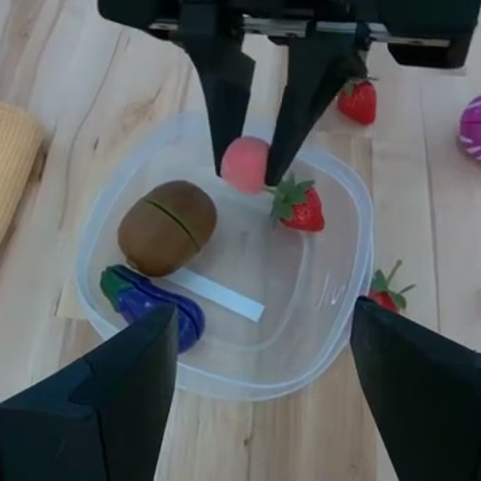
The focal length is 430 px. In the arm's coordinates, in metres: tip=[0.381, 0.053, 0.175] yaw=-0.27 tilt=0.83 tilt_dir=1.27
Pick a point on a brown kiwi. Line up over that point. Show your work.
Brown kiwi: at (167, 229)
Where the gripper would land: (233, 398)
Error right in the picture ~ -0.039 m
Error up in the picture ~ 0.095 m
Picture right, in the arm's axes = (cos(yaw), sin(yaw)) = (cos(-0.27), sin(-0.27)) = (0.964, -0.267)
Picture up, in the arm's axes = (-sin(yaw), cos(yaw)) = (0.267, 0.964)
Move = error right * picture right + error up * picture up = -0.039 * (0.964, -0.267) + 0.095 * (0.267, 0.964) = (-0.012, 0.102) m
Target = tip + move = (0.381, 0.053) + (-0.012, 0.102) = (0.369, 0.155) m
Distance to move = sqrt((-0.012)**2 + 0.102**2) = 0.103 m
Lined up to begin with (within 0.02 m)? 0.103 >= 0.02, so no
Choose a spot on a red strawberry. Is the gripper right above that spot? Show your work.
Red strawberry: at (299, 209)
Where the gripper would land: (233, 398)
Error right in the picture ~ 0.046 m
Error up in the picture ~ 0.123 m
Picture right, in the arm's axes = (cos(yaw), sin(yaw)) = (cos(-0.27), sin(-0.27)) = (0.964, -0.267)
Picture up, in the arm's axes = (-sin(yaw), cos(yaw)) = (0.267, 0.964)
Move = error right * picture right + error up * picture up = 0.046 * (0.964, -0.267) + 0.123 * (0.267, 0.964) = (0.077, 0.106) m
Target = tip + move = (0.381, 0.053) + (0.077, 0.106) = (0.458, 0.159) m
Distance to move = sqrt(0.077**2 + 0.106**2) = 0.131 m
Lined up (within 0.02 m)? 0.131 >= 0.02, so no
